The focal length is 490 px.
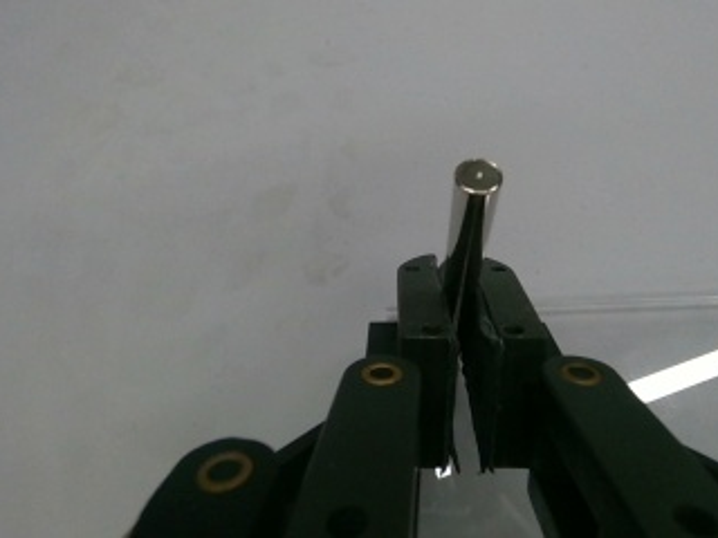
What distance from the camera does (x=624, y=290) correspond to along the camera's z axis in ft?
0.410

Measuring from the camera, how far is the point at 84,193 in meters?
0.163

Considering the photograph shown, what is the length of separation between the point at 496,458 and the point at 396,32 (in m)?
0.170

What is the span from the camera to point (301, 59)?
0.619 ft

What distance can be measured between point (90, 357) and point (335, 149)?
9.3 cm

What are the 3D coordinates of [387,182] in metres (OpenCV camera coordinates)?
(0.009, -0.027, 0.152)

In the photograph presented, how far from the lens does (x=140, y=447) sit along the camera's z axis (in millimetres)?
118

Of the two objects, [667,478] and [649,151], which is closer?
[667,478]

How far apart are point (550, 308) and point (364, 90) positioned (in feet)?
0.337

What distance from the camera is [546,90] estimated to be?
168 mm

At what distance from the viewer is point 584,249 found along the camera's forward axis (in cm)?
13.3

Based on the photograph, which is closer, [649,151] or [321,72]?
[649,151]

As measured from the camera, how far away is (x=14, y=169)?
172mm

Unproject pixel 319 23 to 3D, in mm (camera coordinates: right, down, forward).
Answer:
(-16, -100, 200)

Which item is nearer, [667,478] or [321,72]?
[667,478]

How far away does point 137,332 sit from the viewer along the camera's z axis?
0.440ft

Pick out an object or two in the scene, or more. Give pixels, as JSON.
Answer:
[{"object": "small metal cylinder", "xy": [472, 229]}]

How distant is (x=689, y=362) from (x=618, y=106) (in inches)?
3.66
